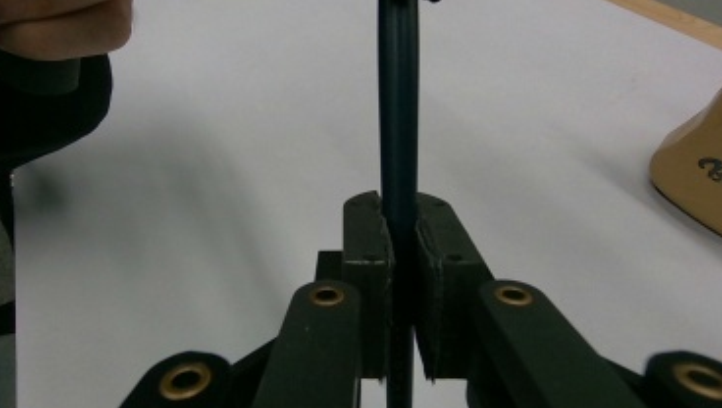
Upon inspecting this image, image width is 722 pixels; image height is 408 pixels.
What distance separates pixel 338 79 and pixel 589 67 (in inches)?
7.60

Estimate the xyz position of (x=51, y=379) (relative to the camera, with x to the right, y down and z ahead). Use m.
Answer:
(-0.121, 0.069, 0.164)

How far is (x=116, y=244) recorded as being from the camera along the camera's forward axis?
20.9 centimetres

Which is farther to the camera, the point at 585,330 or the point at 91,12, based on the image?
the point at 585,330

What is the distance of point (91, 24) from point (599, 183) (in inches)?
10.00

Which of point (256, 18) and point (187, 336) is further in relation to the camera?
point (256, 18)

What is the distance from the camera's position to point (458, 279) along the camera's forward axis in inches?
2.90

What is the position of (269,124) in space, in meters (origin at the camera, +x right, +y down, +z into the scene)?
(-0.059, -0.051, 0.275)

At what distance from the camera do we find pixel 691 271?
202mm

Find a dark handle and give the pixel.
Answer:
(397, 114)

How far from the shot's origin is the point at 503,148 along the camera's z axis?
10.28 inches

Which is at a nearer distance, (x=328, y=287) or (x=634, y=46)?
(x=328, y=287)

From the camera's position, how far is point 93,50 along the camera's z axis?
0.154 metres

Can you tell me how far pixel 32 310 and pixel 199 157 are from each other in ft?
0.367

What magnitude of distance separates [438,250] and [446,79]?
0.854 feet

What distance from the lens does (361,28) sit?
1.200 ft

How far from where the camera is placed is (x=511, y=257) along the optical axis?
0.207 metres

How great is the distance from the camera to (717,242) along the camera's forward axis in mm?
214
